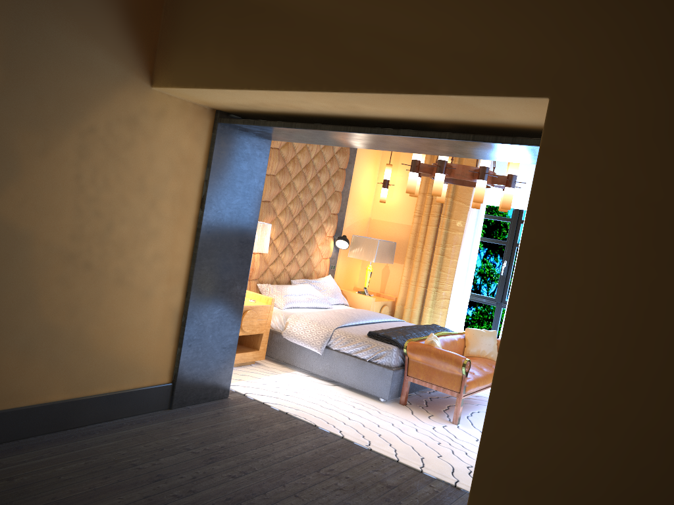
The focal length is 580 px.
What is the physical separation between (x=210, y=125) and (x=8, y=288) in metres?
1.71

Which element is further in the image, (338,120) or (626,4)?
(338,120)

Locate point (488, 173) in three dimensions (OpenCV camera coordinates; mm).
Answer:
(1298, -787, 5013)

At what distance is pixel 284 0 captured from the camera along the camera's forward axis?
122 inches

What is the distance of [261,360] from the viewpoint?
6.06 meters

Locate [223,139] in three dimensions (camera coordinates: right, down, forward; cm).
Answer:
(-82, -90, 420)

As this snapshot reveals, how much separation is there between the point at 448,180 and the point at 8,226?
4.02 meters

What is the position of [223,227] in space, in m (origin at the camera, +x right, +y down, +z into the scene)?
(-0.85, -0.28, 4.36)

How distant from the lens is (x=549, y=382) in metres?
2.25

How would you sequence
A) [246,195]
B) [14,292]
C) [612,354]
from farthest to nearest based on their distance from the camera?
[246,195]
[14,292]
[612,354]

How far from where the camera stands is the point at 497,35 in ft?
7.96

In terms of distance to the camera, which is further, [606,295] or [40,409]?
[40,409]

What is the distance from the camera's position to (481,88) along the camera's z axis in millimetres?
2456

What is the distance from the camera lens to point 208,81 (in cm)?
340

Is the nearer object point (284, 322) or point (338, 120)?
point (338, 120)

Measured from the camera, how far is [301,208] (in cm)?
691

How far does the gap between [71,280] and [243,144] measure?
1598mm

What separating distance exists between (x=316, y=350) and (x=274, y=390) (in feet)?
2.26

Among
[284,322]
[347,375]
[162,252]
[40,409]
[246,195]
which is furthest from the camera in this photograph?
[284,322]

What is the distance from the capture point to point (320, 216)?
7.28 metres

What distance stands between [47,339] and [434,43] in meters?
2.70

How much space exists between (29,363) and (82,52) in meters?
1.80

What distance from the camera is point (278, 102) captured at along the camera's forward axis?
341 cm
